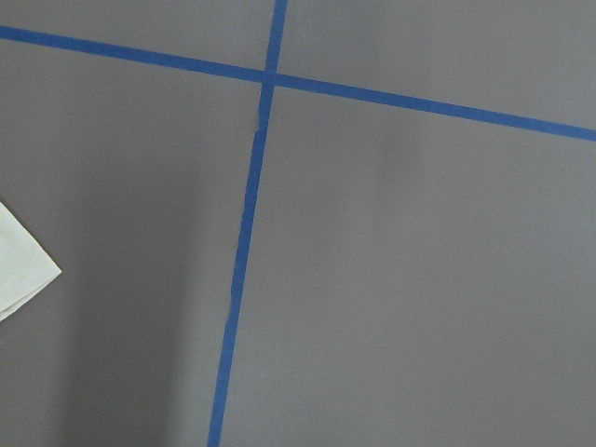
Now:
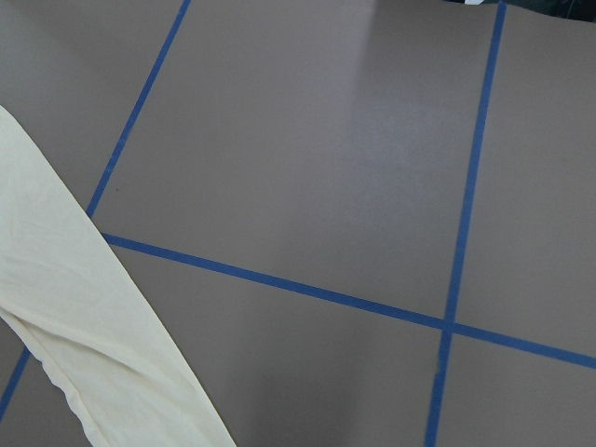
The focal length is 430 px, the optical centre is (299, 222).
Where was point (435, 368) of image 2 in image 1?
[255, 126]
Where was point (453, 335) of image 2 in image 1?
[276, 88]
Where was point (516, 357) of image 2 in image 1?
[343, 106]
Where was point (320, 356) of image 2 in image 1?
[121, 125]
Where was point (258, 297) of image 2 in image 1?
[32, 61]
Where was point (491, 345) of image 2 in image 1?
[317, 96]
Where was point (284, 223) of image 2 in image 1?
out of view
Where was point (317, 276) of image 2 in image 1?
[106, 28]
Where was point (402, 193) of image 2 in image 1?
out of view
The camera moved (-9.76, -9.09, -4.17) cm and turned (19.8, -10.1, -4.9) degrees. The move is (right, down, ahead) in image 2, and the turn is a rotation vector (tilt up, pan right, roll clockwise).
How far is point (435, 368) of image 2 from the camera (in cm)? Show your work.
Same point in image 1: (255, 126)
Lens distortion: small
With the camera's turn undone = (255, 126) rotated by (-19.8, 10.1, 4.9) degrees = (334, 277)
Shift in x = 334 - 435 = -101 px
Pixels from centre = 334 - 299 = 35 px
Depth = (focal length * move right - pixels from centre * move ahead) / shift = (430 * (-9.76) - 35 * (-4.17)) / (-101) = (-4196.8 - (-145.95)) / (-101) = -4050.85 / (-101) = 40.1 cm
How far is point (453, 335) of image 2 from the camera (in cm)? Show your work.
Same point in image 1: (276, 88)
Lens distortion: small
With the camera's turn undone = (276, 88) rotated by (-19.8, 10.1, 4.9) degrees = (357, 242)
Shift in x = 357 - 453 = -96 px
Pixels from centre = 357 - 299 = 58 px
Depth = (focal length * move right - pixels from centre * move ahead) / shift = (430 * (-9.76) - 58 * (-4.17)) / (-96) = (-4196.8 - (-241.86)) / (-96) = -3954.94 / (-96) = 41.2 cm
